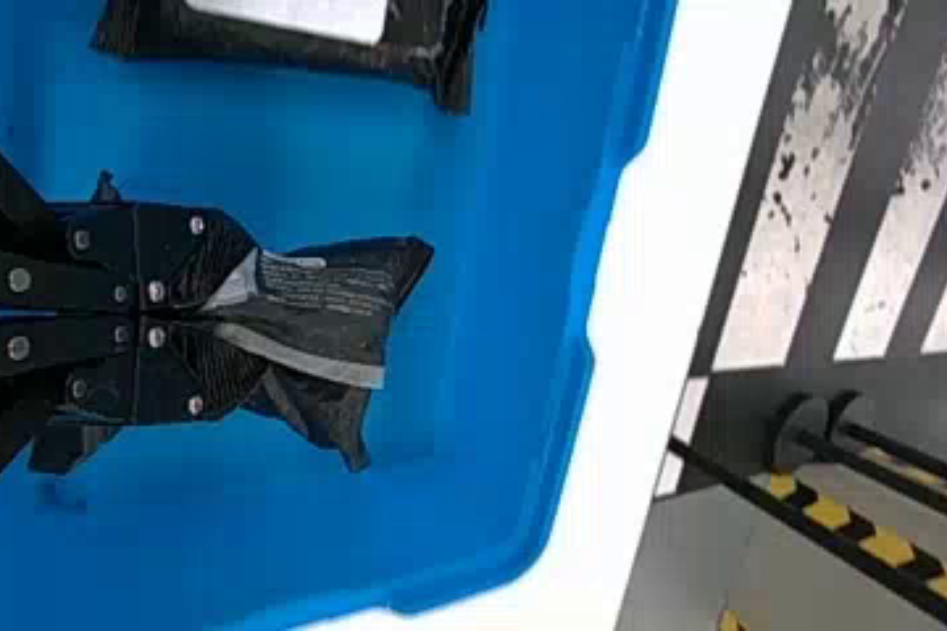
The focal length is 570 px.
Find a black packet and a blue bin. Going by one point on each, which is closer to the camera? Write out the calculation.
Black packet: pixel (151, 30), depth ≈ 17.8 cm
Blue bin: pixel (214, 529), depth ≈ 24.3 cm
Comparison: 17.8 < 24.3
Closer to the camera: black packet
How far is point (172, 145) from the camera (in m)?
0.207
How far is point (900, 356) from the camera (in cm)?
240.4
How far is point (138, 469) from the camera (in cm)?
23.8
